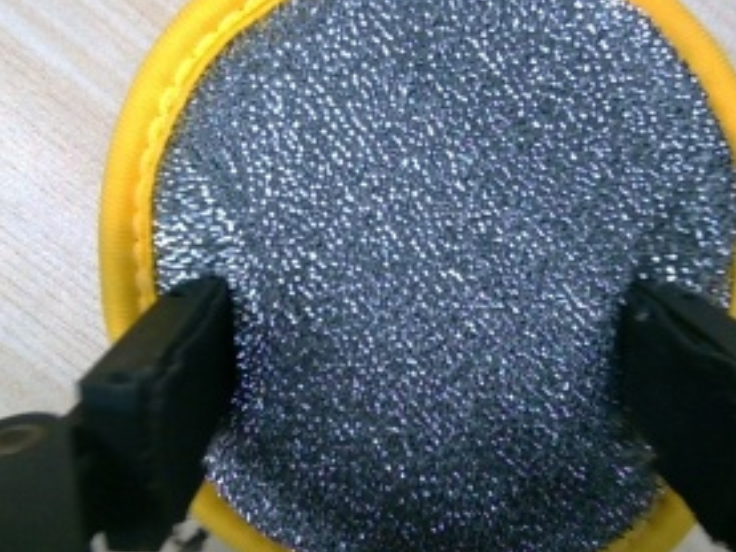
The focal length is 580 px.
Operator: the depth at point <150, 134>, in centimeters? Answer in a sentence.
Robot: Point <150, 134> sits 8.5 cm from the camera.
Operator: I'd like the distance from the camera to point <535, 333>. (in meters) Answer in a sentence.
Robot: In camera coordinates, point <535, 333> has a depth of 0.083 m.
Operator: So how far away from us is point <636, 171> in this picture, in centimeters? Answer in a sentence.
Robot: The z-distance from the camera to point <636, 171> is 8.1 cm.
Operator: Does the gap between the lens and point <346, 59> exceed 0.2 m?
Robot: no
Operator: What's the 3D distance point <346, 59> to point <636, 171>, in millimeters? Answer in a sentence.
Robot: Between point <346, 59> and point <636, 171>, the distance is 44 mm.
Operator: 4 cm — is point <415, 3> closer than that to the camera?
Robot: no
